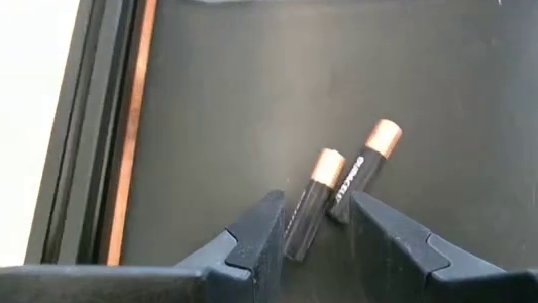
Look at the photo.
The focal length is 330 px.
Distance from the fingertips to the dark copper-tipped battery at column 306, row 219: 2 cm.
